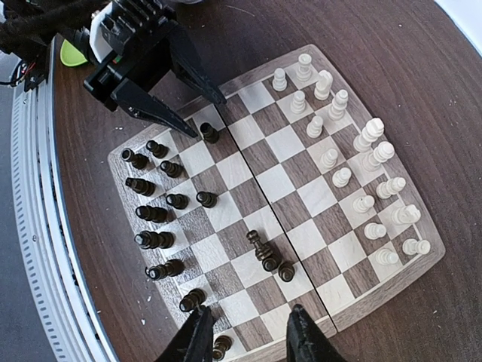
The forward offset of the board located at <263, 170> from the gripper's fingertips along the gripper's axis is 16.9 centimeters.
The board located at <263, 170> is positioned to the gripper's right.
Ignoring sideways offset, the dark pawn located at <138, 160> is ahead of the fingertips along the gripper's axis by 18.0 centimeters.
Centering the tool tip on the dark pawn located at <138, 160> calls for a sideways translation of 11.6 centimeters to the left.
